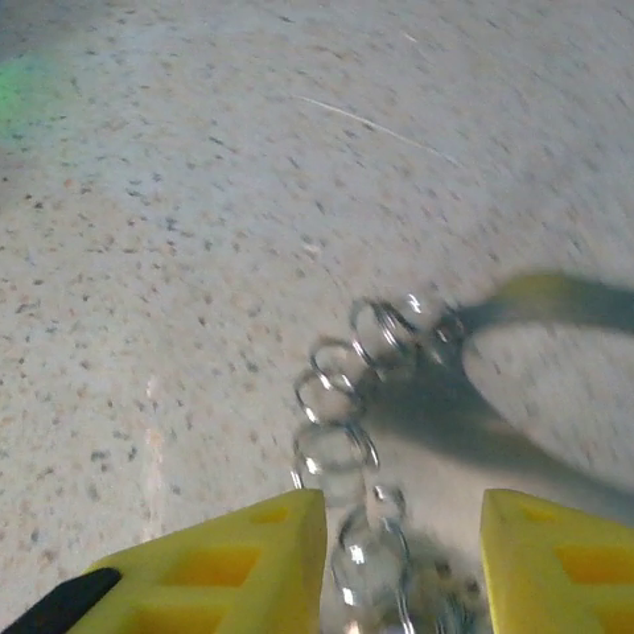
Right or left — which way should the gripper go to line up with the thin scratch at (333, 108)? Left
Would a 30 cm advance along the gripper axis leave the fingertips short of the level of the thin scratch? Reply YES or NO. NO
